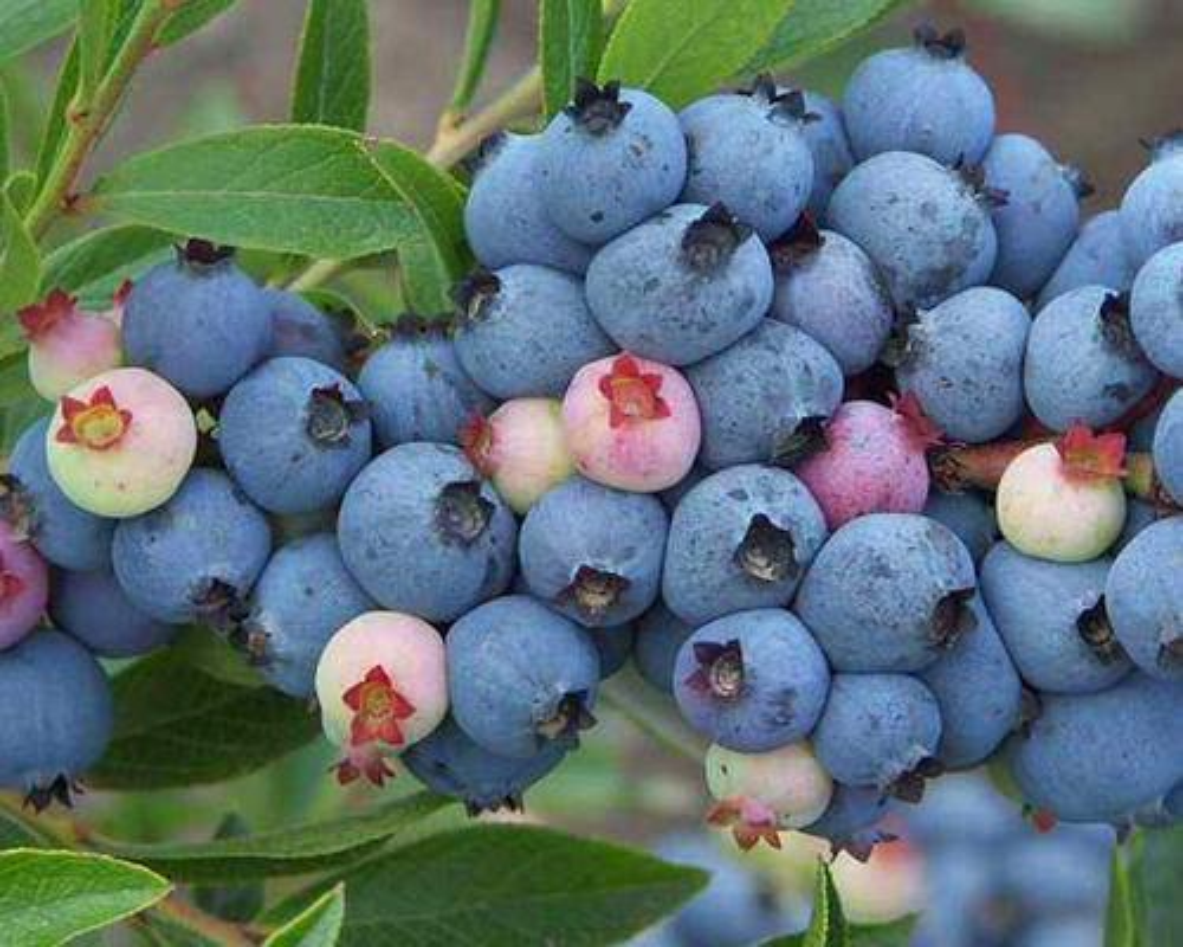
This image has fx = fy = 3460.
* **estimated depth of the blueberry located at x=680, y=285:** 285 millimetres
* **estimated depth of the green leaf located at x=285, y=846:** 332 millimetres
* **estimated depth of the spot at pixel x=29, y=692:** 310 millimetres
* **estimated depth of the spot at pixel x=926, y=363:** 291 millimetres
* **estimated depth of the spot at pixel x=434, y=668:** 292 millimetres
* **estimated depth of the spot at pixel x=1084, y=387:** 284 millimetres
* **the green leaf located at x=285, y=846 to the blueberry located at x=680, y=285 straight line:** 79 millimetres
